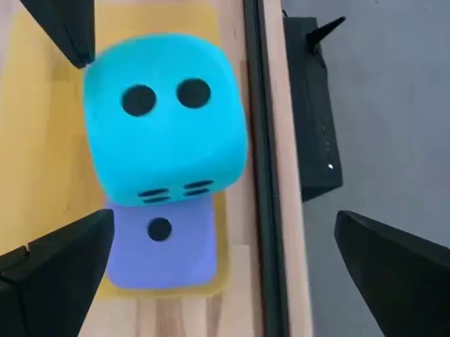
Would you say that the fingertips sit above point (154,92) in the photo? No.
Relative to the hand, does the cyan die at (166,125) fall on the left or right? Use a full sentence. To grasp the cyan die at (166,125), the jaws have to slide left.
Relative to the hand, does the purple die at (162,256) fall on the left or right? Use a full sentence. To grasp the purple die at (162,256), the jaws have to slide left.
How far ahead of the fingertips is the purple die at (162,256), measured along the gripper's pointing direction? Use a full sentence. Measured along the approach axis, the fingertips are short of the purple die at (162,256) by 7.9 centimetres.
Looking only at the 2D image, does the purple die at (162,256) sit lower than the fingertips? Yes.
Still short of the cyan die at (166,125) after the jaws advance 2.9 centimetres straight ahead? yes
